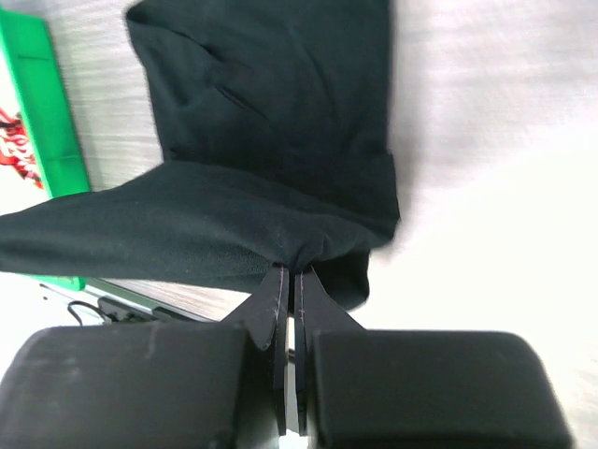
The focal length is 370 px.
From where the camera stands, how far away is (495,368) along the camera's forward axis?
0.032 meters

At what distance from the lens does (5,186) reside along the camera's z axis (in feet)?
1.796

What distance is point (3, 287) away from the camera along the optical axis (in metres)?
0.804

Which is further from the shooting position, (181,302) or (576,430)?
(181,302)

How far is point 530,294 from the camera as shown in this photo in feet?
0.894

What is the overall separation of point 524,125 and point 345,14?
0.149 m

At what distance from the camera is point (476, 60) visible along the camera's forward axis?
9.58 inches

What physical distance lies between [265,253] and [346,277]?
0.133 meters

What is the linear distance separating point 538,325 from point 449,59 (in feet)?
0.685

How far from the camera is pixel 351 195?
0.985 ft

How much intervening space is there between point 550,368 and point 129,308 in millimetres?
537

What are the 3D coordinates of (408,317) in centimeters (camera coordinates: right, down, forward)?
(9.8, 8.5, 33.1)

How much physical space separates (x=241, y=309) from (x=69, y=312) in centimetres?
73.8

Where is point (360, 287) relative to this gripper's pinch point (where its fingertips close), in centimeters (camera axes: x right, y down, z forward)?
(4.8, 3.1, 13.0)

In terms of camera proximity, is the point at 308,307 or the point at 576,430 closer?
the point at 308,307

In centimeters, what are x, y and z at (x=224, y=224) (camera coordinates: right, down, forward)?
(-3.6, 0.0, 17.5)

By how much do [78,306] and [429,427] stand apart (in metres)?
0.756

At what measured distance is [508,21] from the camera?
228 mm

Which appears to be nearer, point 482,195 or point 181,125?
point 482,195

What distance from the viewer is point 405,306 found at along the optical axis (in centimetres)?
33.0

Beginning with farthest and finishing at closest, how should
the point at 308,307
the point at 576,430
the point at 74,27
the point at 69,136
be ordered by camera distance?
the point at 69,136 → the point at 74,27 → the point at 576,430 → the point at 308,307

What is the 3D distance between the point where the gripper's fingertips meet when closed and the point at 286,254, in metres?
0.014

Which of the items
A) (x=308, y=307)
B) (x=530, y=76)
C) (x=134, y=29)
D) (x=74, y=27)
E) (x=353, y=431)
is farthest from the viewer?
(x=74, y=27)

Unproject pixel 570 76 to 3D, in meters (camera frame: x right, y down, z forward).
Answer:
(0.165, -0.090, 0.222)

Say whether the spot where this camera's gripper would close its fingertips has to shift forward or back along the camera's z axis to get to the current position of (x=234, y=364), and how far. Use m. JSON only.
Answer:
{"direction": "back", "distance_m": 0.112}

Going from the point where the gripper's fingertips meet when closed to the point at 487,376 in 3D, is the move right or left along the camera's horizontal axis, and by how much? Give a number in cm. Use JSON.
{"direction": "right", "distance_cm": 1.9}

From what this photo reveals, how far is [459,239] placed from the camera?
286 mm
